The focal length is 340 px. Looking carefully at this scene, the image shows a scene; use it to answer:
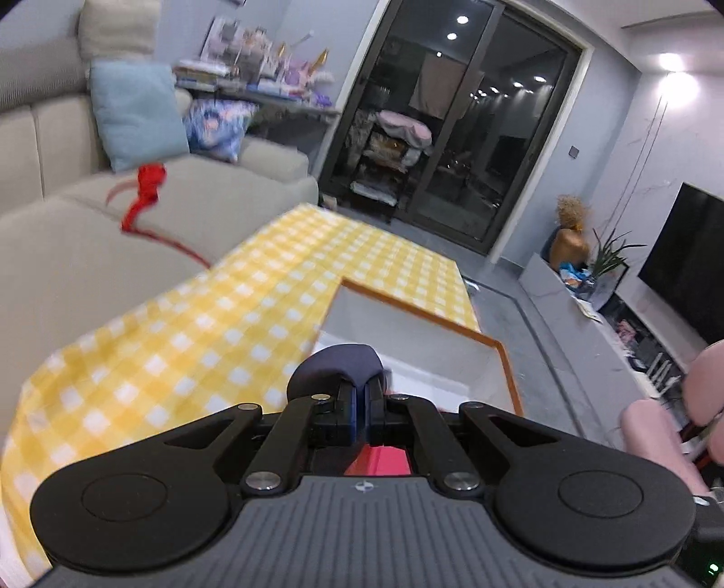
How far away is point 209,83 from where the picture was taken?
123.4 centimetres

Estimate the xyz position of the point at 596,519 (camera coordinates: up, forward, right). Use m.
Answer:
(-0.037, 0.038, 0.040)

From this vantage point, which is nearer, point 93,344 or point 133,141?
point 93,344

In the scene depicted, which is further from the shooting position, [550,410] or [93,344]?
[550,410]

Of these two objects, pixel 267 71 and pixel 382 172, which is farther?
pixel 382 172

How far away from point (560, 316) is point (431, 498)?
2289mm

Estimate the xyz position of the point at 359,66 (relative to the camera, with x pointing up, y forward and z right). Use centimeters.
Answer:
(179.5, 213.0, -2.7)

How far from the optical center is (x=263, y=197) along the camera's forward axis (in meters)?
1.006

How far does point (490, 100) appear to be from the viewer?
7.398 feet

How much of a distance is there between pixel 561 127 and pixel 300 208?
2.400m

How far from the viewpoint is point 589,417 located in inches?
52.18

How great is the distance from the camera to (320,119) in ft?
7.046

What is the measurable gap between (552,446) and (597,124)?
3.120 metres

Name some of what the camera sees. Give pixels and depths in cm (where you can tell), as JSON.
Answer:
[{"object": "low cabinet", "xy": [570, 298], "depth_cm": 190.9}, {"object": "dark navy fabric band", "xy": [337, 367]}, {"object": "TV", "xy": [688, 267]}]

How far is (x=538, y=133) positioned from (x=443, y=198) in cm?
103.6

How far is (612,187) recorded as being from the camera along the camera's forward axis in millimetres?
1954

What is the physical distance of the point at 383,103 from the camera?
2.358m

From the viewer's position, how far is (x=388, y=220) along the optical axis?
2.601 meters
